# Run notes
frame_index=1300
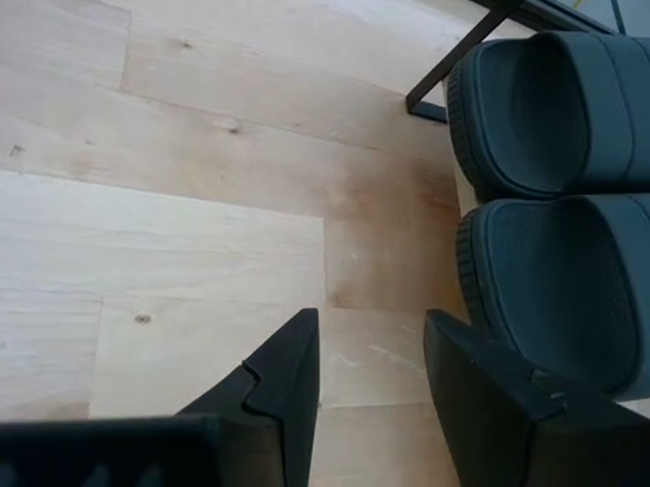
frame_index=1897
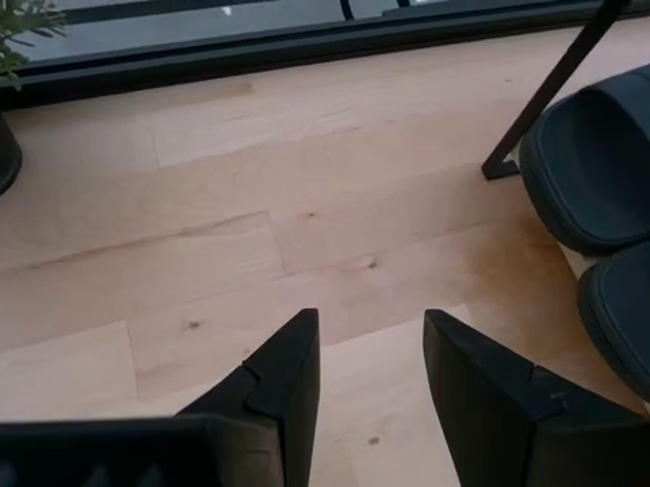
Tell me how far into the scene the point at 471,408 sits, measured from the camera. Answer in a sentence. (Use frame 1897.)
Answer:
The depth is 8 cm.
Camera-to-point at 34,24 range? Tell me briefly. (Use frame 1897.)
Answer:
20 cm or so.
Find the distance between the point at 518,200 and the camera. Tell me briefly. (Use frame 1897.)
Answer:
Estimated at 31 cm.
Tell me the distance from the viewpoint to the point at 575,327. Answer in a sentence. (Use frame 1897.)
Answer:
It's about 28 cm away.
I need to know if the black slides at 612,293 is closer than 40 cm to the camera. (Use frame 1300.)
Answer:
Yes
